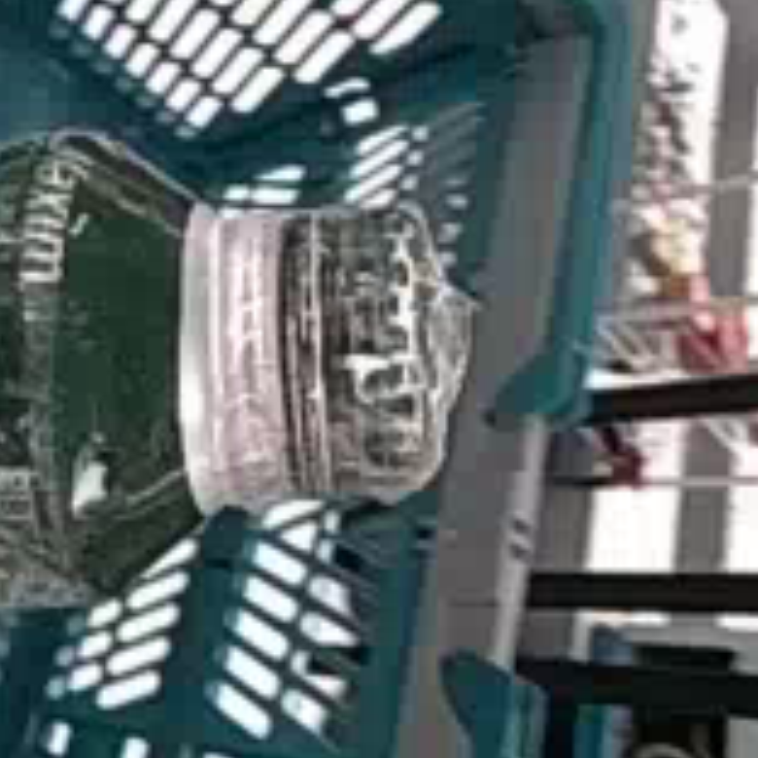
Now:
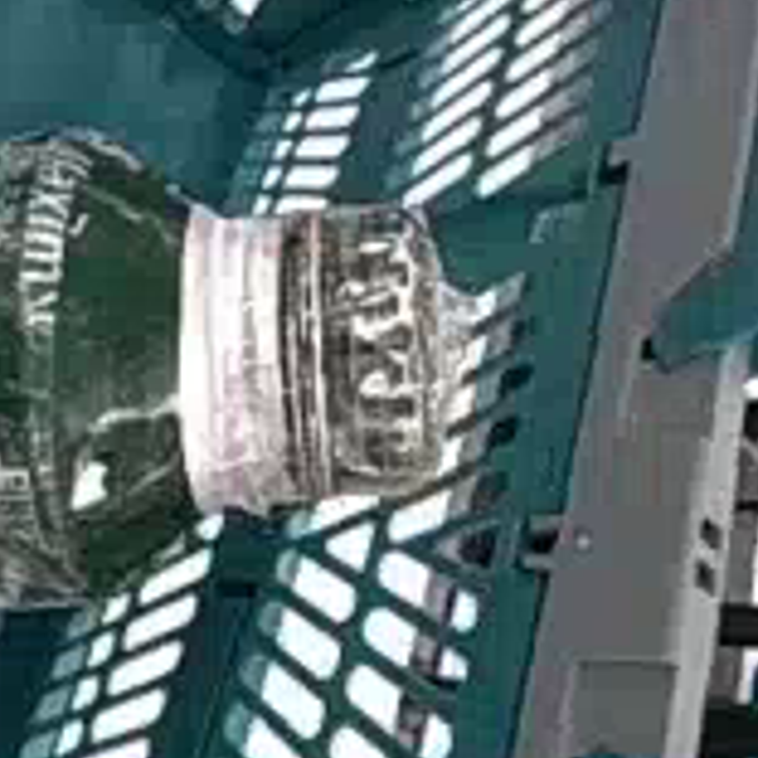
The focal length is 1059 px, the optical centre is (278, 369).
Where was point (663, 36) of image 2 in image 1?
[501, 206]
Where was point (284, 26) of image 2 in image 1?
[226, 137]
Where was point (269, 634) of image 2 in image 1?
[243, 594]
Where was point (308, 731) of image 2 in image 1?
[277, 656]
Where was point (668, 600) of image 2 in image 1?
[496, 566]
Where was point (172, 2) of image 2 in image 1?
[139, 116]
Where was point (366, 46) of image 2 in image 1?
[292, 164]
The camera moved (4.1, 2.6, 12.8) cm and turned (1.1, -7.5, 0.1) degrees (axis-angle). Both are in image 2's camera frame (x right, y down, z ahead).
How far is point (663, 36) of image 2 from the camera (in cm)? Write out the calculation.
Match in image 1: (501, 206)
Lens distortion: small
Corrected for the turn = (501, 206) rotated by (-1.1, 7.5, -0.1) degrees = (650, 221)
Disparity in y = 221 − 36 = 185 px
Pixels from centre = 221 − 369 = -148 px
Depth = (focal length × move down − pixels from centre × move ahead) / disparity = (1059 × 2.6 − (-148) × 12.8) / 185 = (2753.4 − (-1894.4)) / 185 = 4647.8 / 185 = 25.1 cm
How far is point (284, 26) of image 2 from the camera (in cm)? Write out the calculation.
Match in image 1: (226, 137)
Lens distortion: small
Corrected for the turn = (226, 137) rotated by (-1.1, 7.5, -0.1) degrees = (364, 158)
Disparity in y = 158 − 26 = 132 px
Pixels from centre = 158 − 369 = -211 px
Depth = (focal length × move down − pixels from centre × move ahead) / disparity = (1059 × 2.6 − (-211) × 12.8) / 132 = (2753.4 − (-2700.8)) / 132 = 5454.2 / 132 = 41.3 cm
